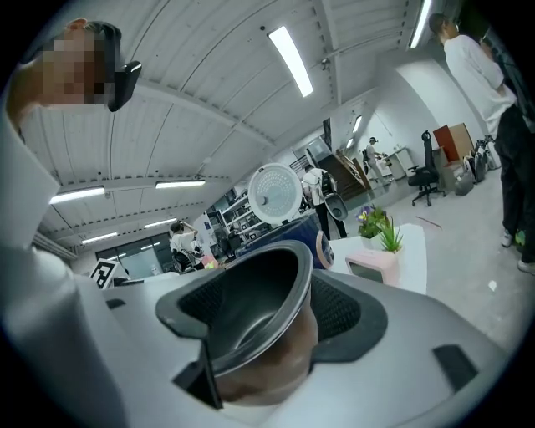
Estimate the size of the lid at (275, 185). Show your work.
Actual span ≈ 25.8 cm
Endpoints: (275, 163), (275, 222)
Span in pixels = 222 - 163 = 59 px
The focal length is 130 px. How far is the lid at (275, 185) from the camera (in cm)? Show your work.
Distance = focal length × actual span / span in pixels = 130 × 25.8 / 59 = 56.8 cm
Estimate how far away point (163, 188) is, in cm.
268.0
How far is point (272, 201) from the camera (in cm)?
55.9
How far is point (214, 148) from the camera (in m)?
2.46
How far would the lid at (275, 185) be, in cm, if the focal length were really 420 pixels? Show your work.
Distance = focal length × actual span / span in pixels = 420 × 25.8 / 59 = 183.7 cm
